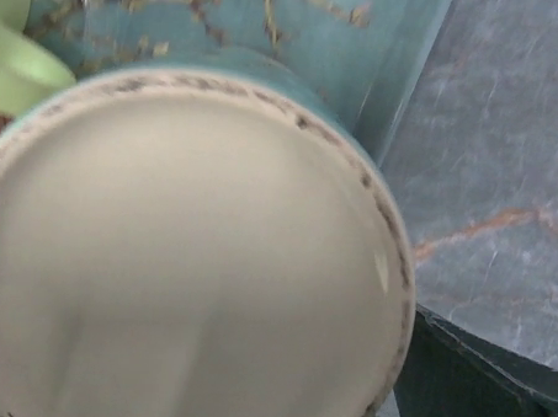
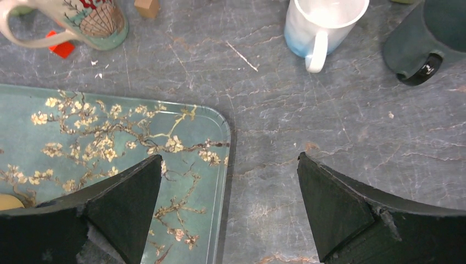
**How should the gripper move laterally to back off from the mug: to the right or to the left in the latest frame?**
right

